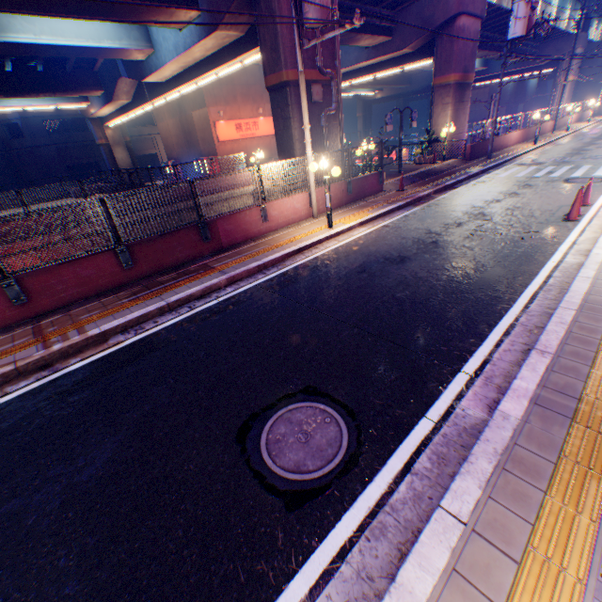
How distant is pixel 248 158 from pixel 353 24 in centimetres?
2397

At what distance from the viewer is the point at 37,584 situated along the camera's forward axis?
2.65m

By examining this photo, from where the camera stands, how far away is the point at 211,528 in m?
2.87

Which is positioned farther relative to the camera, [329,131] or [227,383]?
[329,131]

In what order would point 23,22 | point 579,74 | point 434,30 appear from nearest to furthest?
point 23,22
point 434,30
point 579,74

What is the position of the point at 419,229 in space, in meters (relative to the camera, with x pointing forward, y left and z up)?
(9.81, -3.88, 2.32)

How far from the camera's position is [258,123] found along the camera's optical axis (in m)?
29.1

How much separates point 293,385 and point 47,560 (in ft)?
9.84

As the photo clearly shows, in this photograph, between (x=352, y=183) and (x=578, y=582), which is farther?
(x=352, y=183)

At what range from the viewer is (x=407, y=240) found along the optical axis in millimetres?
9109

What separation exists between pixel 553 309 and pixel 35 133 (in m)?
52.2

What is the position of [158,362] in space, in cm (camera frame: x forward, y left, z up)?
(527, 249, -108)

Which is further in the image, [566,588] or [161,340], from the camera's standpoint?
[161,340]

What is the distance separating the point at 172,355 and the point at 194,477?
256cm

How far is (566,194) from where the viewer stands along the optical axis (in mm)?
11352

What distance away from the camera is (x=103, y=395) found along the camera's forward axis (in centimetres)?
470

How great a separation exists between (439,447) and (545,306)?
12.3 ft

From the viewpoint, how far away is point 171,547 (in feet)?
9.07

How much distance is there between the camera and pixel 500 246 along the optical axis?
782cm

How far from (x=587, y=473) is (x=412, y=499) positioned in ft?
5.04

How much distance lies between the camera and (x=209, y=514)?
117 inches

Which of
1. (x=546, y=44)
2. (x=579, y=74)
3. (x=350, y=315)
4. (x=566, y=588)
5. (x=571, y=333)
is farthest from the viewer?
(x=579, y=74)

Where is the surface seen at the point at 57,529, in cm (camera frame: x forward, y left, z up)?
(303, 245, -230)
